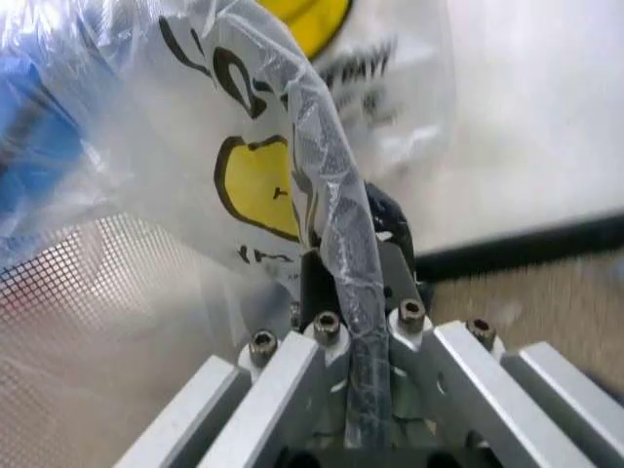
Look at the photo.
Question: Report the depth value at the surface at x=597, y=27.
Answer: Looks like 31.3 cm.

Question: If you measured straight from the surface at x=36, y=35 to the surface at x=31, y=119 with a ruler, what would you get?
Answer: Somewhere around 3.1 cm.

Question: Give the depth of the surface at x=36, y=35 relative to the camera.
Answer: About 13.5 cm from the camera.

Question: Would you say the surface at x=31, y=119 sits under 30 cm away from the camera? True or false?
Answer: True

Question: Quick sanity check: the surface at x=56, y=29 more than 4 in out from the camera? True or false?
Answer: True

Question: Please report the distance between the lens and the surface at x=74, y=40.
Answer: Looks like 13.2 cm.

